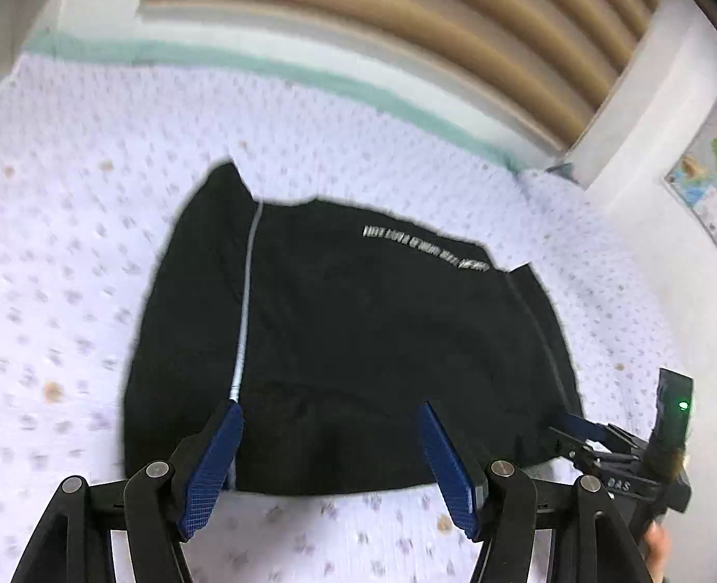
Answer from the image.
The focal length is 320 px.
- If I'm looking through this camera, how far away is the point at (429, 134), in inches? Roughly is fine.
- 31 inches
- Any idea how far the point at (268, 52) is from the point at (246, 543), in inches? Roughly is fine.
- 38 inches
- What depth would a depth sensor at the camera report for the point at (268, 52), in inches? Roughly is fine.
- 25 inches
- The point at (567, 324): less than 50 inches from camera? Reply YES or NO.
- YES
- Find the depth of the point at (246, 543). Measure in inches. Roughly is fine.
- 7 inches
